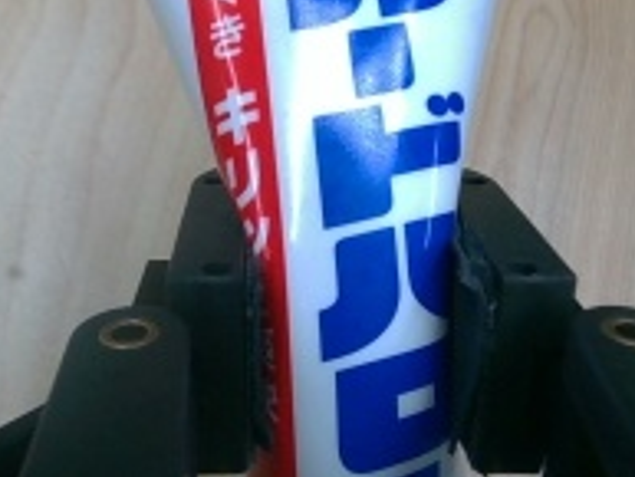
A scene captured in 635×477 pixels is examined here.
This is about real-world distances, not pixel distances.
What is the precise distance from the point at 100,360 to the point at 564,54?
0.178 m

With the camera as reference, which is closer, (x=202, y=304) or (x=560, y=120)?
(x=202, y=304)

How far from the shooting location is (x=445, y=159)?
0.282 ft

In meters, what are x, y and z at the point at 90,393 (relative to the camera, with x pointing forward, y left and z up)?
(0.066, 0.021, -0.014)

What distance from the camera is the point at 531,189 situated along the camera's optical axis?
19.4 cm

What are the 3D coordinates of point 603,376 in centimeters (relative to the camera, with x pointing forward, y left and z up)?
(7.0, -2.7, -1.3)

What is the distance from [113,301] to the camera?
17.4 cm

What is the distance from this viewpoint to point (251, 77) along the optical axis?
8.1cm

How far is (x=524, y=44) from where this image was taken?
20.8cm

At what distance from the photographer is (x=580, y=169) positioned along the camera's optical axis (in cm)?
19.7

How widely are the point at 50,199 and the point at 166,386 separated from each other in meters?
0.129

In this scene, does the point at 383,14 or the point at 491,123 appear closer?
the point at 383,14

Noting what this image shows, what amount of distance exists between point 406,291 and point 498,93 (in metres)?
0.130

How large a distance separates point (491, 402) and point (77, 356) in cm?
4.7

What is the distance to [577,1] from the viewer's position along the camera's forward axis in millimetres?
214

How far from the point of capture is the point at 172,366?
7.0cm

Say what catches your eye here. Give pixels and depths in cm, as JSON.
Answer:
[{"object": "white toothpaste tube", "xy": [353, 136], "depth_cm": 8.3}]

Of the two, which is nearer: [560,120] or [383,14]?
[383,14]
